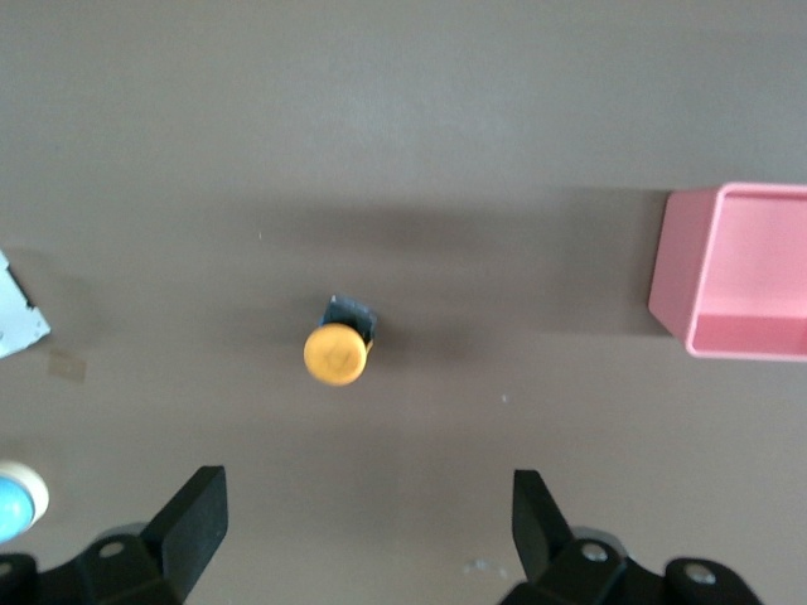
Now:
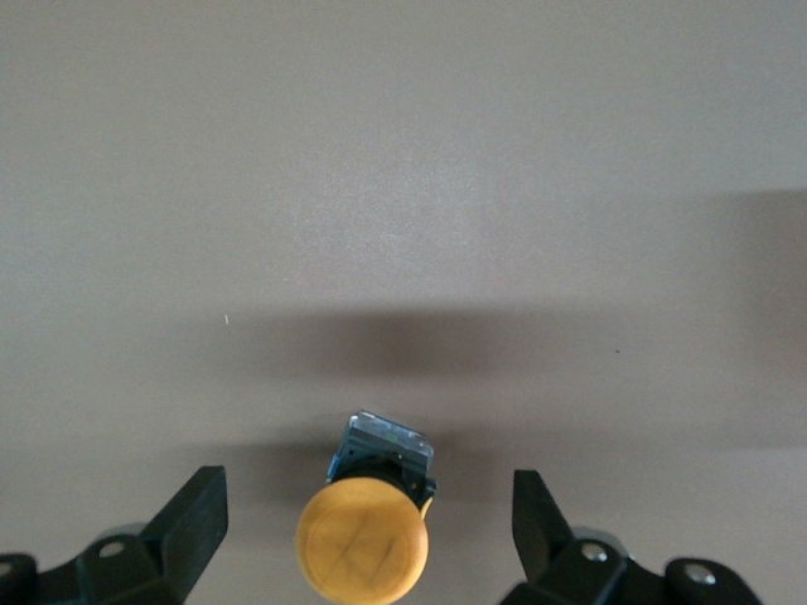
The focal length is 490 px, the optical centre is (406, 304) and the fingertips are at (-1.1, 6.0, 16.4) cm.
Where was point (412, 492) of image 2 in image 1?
[363, 335]
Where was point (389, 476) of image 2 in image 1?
[351, 327]
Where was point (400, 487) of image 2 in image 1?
[356, 332]
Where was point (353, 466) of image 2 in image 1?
[332, 321]
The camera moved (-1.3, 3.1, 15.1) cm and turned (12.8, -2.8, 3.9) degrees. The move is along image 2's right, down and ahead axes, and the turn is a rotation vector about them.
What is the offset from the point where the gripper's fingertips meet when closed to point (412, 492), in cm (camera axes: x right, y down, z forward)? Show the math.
Match in image 1: (363, 335)
Lens distortion: small
With the camera's turn undone = (363, 335) rotated by (-12.8, 2.8, -3.9) degrees = (392, 450)
Parallax in y = 450 - 492 = -42 px
Pixels from centre = 450 - 304 = 146 px
Depth = (focal length * move down - pixels from centre * move ahead) / parallax = (490 * 3.1 - 146 * 15.1) / (-42) = (1519 - 2204.6) / (-42) = -685.6 / (-42) = 16.3 cm
Right of the camera = (x - centre x) * depth / focal length = (412 - 406) * 16.3 / 490 = 0.2 cm
Down from the camera = (y - centre y) * depth / focal length = (492 - 304) * 16.3 / 490 = 6.3 cm
Offset = (right, down, depth) - fingertips = (0.2, 6.3, 16.3) - (-1.1, 6.0, 16.4) = (1.3, 0.3, -0.1) cm
Would the fingertips close on that exact spot? yes
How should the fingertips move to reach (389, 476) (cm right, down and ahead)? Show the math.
Match in image 1: (351, 327)
Lens distortion: small
With the camera's turn undone = (351, 327) rotated by (-12.8, 2.8, -3.9) degrees = (379, 442)
Parallax in y = 442 - 476 = -34 px
Pixels from centre = 442 - 304 = 138 px
Depth = (focal length * move down - pixels from centre * move ahead) / parallax = (490 * 3.1 - 138 * 15.1) / (-34) = (1519 - 2083.8) / (-34) = -564.8 / (-34) = 16.6 cm
Right of the camera = (x - centre x) * depth / focal length = (389 - 406) * 16.6 / 490 = -0.6 cm
Down from the camera = (y - centre y) * depth / focal length = (476 - 304) * 16.6 / 490 = 5.8 cm
Offset = (right, down, depth) - fingertips = (-0.6, 5.8, 16.6) - (-1.1, 6.0, 16.4) = (0.5, -0.2, 0.2) cm
Would the fingertips close on that exact spot? yes
